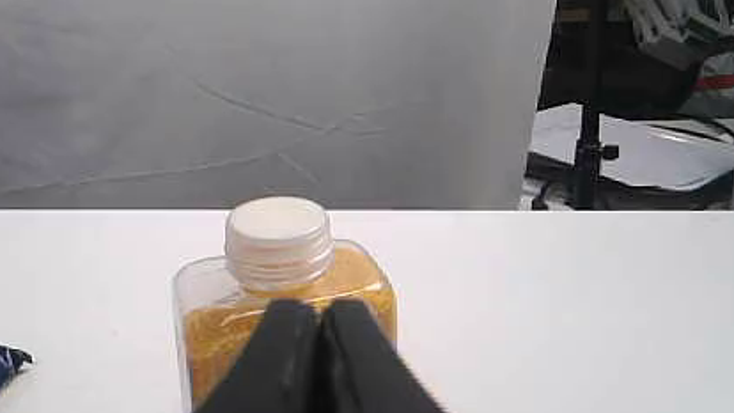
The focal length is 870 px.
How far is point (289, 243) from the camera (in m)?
0.32
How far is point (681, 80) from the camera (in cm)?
320.4
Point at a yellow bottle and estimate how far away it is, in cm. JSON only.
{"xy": [281, 250], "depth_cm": 32.4}
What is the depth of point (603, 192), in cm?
106.5
